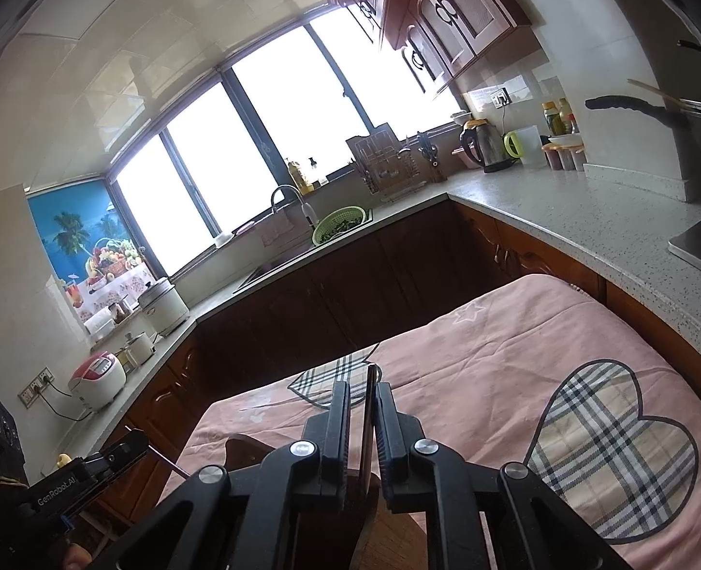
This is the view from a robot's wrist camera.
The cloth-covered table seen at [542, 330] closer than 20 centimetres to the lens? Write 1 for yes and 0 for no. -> 0
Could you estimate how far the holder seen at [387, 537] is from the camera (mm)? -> Approx. 119 millimetres.
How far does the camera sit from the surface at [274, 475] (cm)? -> Approx. 6 centimetres.
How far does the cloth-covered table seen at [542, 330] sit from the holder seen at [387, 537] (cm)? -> Approx. 33 centimetres.
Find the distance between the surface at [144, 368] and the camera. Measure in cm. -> Approx. 117 centimetres.
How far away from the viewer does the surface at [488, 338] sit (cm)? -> Approx. 38 centimetres.
